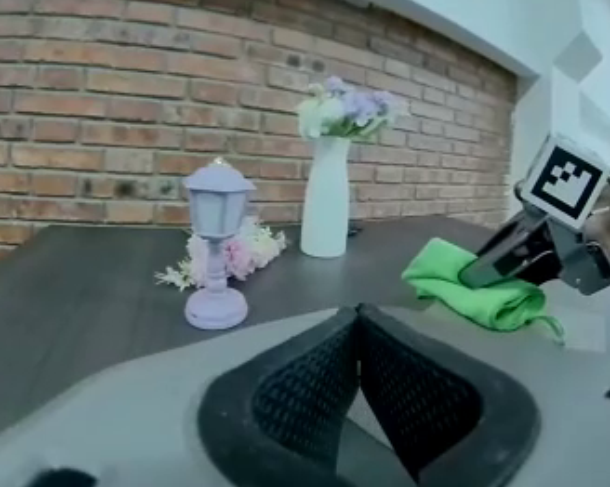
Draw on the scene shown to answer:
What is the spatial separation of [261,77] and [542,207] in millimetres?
661

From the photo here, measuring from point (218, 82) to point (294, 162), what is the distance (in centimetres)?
28.1

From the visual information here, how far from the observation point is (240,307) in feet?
1.178

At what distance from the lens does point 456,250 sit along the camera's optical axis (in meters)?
0.317

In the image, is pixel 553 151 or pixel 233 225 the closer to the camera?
pixel 553 151

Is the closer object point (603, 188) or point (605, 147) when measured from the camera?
point (603, 188)

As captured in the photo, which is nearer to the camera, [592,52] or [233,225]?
[233,225]

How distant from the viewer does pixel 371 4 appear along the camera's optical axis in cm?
63.9

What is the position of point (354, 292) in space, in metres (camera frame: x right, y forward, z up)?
(0.073, 0.433, -0.076)

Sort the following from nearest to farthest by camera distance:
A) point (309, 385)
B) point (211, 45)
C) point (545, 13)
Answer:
1. point (309, 385)
2. point (211, 45)
3. point (545, 13)

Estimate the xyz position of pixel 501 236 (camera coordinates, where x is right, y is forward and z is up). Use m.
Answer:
(0.234, 0.296, -0.003)

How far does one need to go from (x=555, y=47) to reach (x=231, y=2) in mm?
1338

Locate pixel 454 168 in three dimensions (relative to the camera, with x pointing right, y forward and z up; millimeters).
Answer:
(574, 958, 271)

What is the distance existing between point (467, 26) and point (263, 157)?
786mm

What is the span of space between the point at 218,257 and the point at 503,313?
0.335 meters

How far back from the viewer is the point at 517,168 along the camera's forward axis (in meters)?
1.078

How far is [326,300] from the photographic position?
1.353 feet

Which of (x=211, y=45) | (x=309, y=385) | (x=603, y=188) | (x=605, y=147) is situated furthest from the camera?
(x=605, y=147)

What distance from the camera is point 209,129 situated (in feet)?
2.056

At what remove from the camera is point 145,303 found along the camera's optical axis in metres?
0.361

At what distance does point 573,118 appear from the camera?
94.3 cm

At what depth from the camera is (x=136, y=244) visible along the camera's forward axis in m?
0.539

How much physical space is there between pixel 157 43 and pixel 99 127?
231 millimetres
